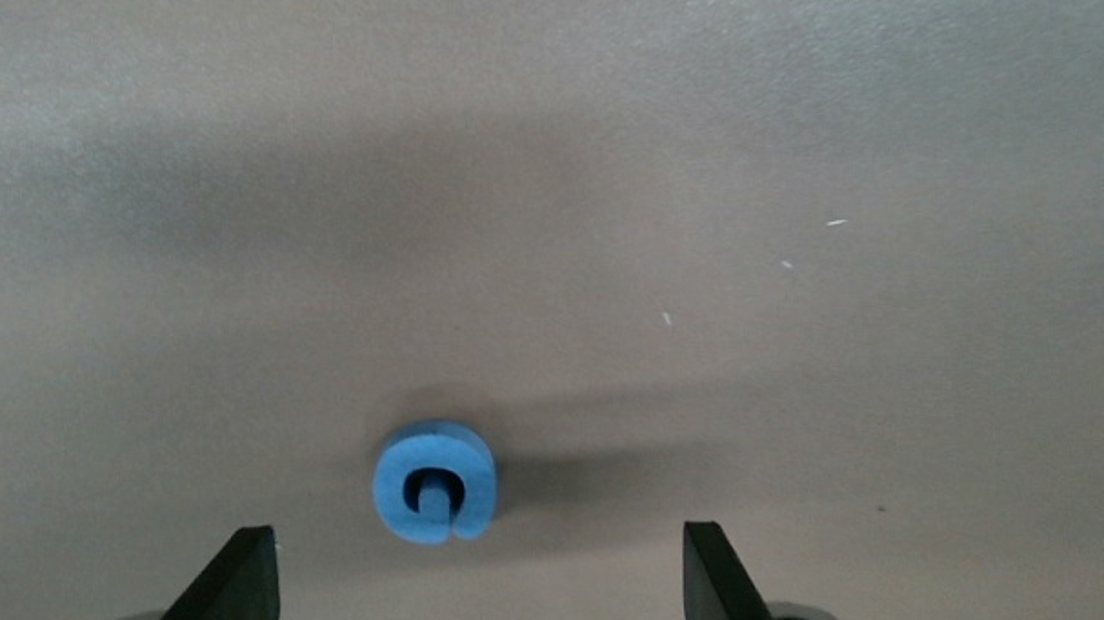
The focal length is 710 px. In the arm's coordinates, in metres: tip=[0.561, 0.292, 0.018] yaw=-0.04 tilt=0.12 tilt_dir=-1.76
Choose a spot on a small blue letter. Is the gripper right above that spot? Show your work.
Small blue letter: pixel (433, 480)
Spot straight below the gripper: (484, 498)
Offset right in the picture ≈ -0.013 m
Offset up in the picture ≈ 0.003 m
Picture right, in the arm's axes = (cos(yaw), sin(yaw)) = (cos(-0.04), sin(-0.04)) = (0.999, -0.040)
Picture up, in the arm's axes = (-sin(yaw), cos(yaw)) = (0.040, 0.999)
Move = offset right × picture right + offset up × picture up = -0.013 × (0.999, -0.040) + 0.003 × (0.040, 0.999) = (-0.013, 0.004) m
Goal = tip + move = (0.561, 0.292) + (-0.013, 0.004) = (0.548, 0.296) m
Length of the move = √((-0.013)² + 0.004²) = 0.014 m
Lined up (within 0.02 m)? 0.014 < 0.02, so yes
